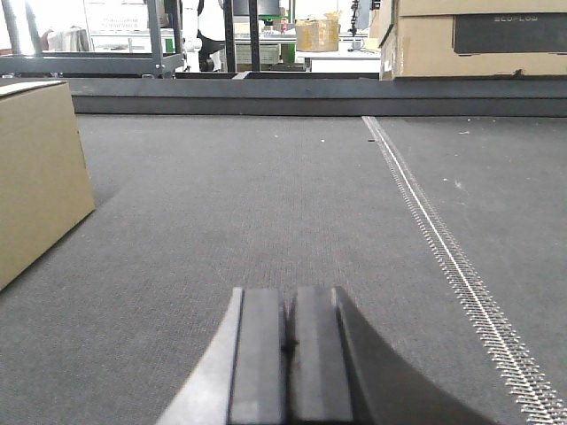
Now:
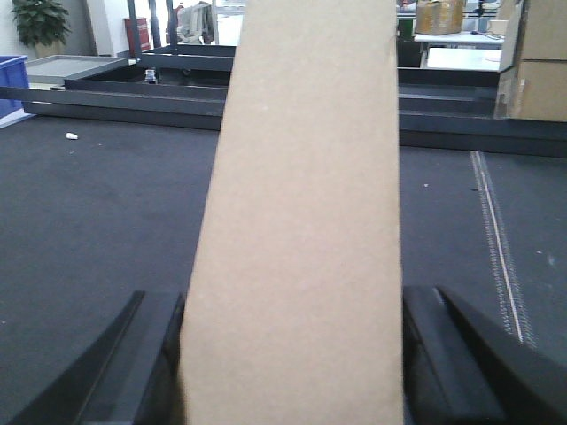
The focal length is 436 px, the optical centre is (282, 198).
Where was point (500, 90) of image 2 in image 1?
[382, 61]
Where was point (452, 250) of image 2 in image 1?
[358, 185]
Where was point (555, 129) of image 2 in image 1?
[437, 87]
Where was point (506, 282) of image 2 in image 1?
[418, 204]
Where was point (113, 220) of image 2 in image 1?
out of view
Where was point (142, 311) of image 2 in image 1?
on the gripper
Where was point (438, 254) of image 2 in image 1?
[344, 190]
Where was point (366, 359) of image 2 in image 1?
out of view
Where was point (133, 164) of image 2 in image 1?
out of view
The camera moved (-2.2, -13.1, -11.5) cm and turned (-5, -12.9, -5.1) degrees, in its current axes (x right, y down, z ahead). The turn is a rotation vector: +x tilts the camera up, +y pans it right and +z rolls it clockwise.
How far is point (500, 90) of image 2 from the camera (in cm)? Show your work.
In image 1: (382, 61)
Lens distortion: small
Corrected for the turn = (382, 61) rotated by (5, 12.9, 5.1) degrees = (514, 19)
Disparity in y = 19 - 90 = -71 px
Pixels from centre = 19 - 198 = -179 px
Depth = (focal length × move down - pixels from centre × move ahead) / disparity = (436 × (-13.1) - (-179) × (-11.5)) / (-71) = (-5711.6 - 2058.5) / (-71) = -7770.1 / (-71) = 109.4 cm
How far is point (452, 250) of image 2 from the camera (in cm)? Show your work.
In image 1: (358, 185)
Lens distortion: small
Corrected for the turn = (358, 185) rotated by (5, 12.9, 5.1) degrees = (469, 156)
Disparity in y = 156 - 250 = -94 px
Pixels from centre = 156 - 198 = -42 px
Depth = (focal length × move down - pixels from centre × move ahead) / disparity = (436 × (-13.1) - (-42) × (-11.5)) / (-94) = (-5711.6 - 483) / (-94) = -6194.6 / (-94) = 65.9 cm
